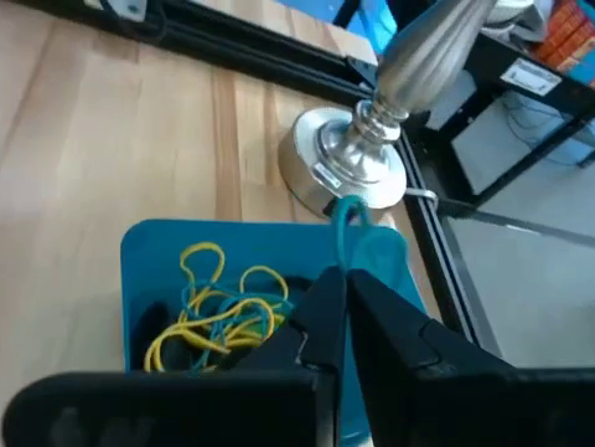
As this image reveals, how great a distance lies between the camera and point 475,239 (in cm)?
190.4

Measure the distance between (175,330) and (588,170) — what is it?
3.693m

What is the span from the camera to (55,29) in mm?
355

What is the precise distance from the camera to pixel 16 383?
21.1cm

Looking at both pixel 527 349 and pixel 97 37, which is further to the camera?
pixel 527 349

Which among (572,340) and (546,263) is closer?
(572,340)

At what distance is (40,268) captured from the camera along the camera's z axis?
0.804 feet

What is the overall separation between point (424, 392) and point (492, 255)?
206.1cm

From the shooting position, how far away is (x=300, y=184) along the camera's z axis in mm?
360

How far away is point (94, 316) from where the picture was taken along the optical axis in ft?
0.799

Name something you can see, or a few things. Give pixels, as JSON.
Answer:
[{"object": "green rubber band", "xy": [348, 217]}]

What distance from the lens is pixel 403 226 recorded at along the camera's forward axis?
1.338ft

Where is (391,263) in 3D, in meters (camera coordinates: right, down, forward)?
(0.069, 0.029, 0.293)

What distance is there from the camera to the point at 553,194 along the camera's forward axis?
2.548 m

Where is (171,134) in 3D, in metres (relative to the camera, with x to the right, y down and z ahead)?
(-0.106, -0.075, 0.346)

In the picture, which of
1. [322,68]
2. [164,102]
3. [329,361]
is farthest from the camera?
[322,68]

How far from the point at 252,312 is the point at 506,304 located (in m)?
1.781

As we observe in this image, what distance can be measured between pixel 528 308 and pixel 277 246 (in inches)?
74.37
